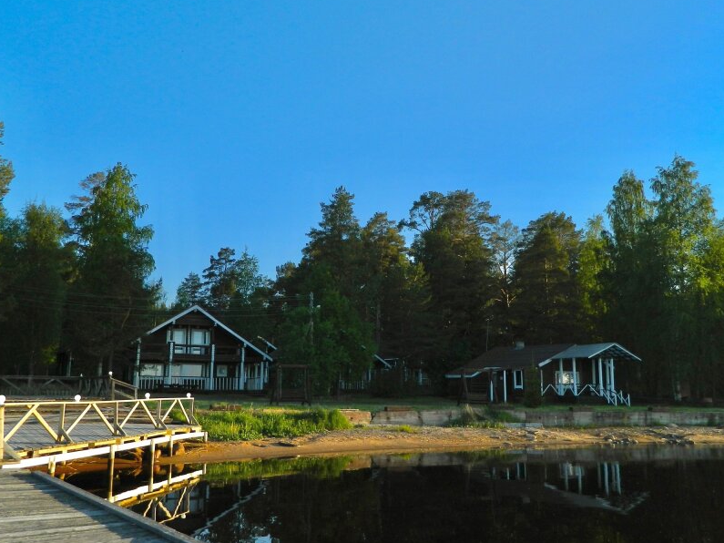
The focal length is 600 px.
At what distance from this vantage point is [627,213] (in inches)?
1868

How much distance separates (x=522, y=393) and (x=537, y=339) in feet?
37.6

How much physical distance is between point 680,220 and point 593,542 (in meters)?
37.1

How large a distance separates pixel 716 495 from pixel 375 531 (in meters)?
10.3

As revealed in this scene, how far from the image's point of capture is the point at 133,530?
20.9 feet

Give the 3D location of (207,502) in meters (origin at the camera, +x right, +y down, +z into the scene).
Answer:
(-3.71, 5.53, 14.10)

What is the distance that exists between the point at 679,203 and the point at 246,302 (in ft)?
132

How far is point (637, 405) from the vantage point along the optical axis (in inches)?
1487

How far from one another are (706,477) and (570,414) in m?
12.3

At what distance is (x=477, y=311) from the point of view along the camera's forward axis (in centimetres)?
5350

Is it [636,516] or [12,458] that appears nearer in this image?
[12,458]

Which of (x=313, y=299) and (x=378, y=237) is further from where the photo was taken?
(x=378, y=237)

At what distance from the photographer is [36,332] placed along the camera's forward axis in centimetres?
4020

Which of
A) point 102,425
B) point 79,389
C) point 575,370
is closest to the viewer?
point 102,425

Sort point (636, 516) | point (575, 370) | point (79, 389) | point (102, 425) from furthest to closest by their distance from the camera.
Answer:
point (575, 370)
point (79, 389)
point (102, 425)
point (636, 516)

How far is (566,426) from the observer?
102 feet

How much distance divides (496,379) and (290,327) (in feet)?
47.4

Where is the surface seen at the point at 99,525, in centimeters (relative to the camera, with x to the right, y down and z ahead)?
(-295, 286, 659)

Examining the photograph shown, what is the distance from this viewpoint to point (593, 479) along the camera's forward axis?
1892 cm

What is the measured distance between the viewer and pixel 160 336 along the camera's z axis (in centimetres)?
4082

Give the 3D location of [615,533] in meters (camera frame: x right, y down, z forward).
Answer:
(5.23, 5.43, 12.50)

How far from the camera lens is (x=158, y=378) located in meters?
41.2
